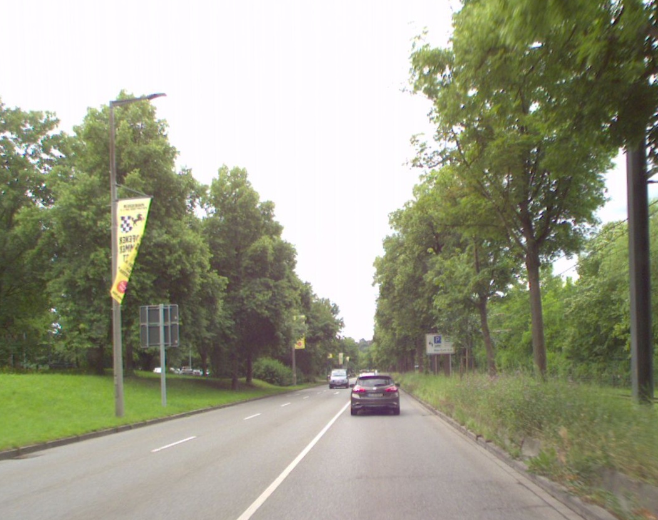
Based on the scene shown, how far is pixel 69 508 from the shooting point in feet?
22.8

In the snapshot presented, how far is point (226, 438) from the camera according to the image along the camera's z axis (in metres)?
14.0

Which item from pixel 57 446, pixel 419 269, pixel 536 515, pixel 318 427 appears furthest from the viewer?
pixel 419 269

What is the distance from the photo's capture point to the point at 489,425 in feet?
39.5

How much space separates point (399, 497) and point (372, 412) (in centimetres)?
1521

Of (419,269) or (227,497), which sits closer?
(227,497)

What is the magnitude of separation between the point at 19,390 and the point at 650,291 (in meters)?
20.4

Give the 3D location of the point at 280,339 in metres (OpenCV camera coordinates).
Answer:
(-3.72, 6.18, 47.25)

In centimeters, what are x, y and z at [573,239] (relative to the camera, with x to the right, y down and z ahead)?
(743, -58, 1831)

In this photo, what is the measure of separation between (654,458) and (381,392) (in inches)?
596

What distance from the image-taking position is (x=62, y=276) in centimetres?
3327

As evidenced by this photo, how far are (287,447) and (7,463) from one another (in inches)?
215

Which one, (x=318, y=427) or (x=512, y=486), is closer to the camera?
(x=512, y=486)

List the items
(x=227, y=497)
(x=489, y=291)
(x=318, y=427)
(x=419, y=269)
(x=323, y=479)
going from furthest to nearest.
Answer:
1. (x=419, y=269)
2. (x=489, y=291)
3. (x=318, y=427)
4. (x=323, y=479)
5. (x=227, y=497)

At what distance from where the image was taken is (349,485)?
7.78m

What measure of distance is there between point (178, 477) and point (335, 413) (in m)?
13.4

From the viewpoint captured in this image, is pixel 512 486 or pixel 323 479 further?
pixel 323 479

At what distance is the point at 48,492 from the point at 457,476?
5659 millimetres

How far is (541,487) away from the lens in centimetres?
727

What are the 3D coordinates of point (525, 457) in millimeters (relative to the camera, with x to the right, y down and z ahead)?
(3142, 3069, 9119)

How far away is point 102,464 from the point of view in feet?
34.9

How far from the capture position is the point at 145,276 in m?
34.1

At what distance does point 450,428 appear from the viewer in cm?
1526
